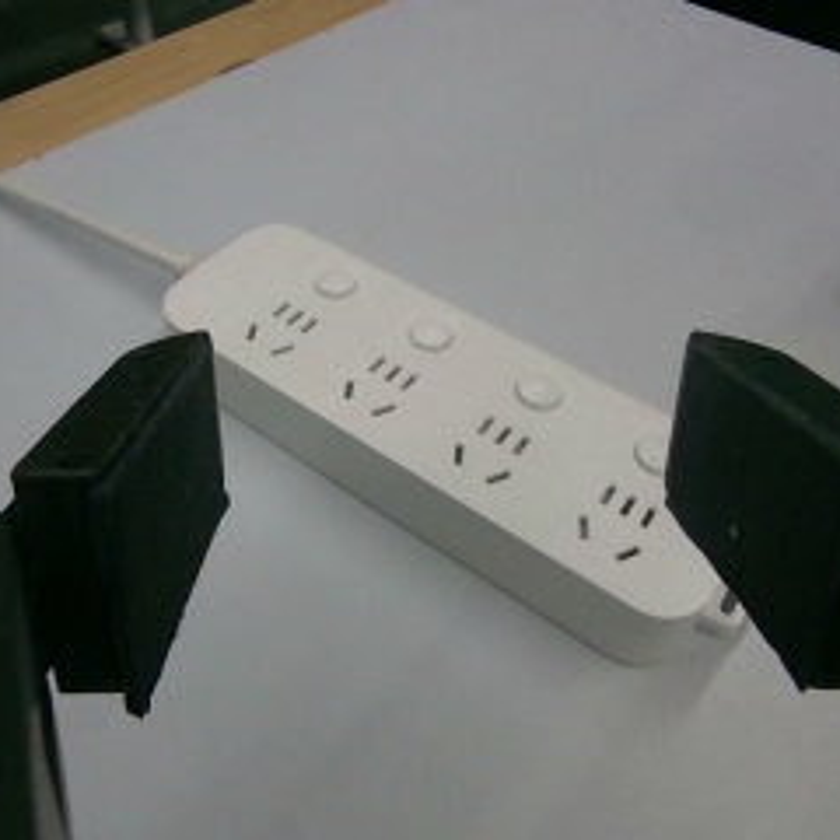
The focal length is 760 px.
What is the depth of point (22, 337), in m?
0.300
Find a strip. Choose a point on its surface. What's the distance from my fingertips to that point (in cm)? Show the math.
Where the fingertips would meet: at (463, 433), depth ≈ 11.2 cm
Strip: at (460, 428), depth ≈ 23.6 cm
Forward = object depth - fingertip depth = 23.6 - 11.2 = 12.4 cm
Right of the fingertips ≈ 1.0 cm
Down from the fingertips ≈ 0.1 cm
Straight-line distance = √(forward² + right² + down²) = √(12.4² + 1.0² + 0.1²) = 12.4 cm
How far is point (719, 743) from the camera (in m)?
0.209
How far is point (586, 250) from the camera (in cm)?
34.0
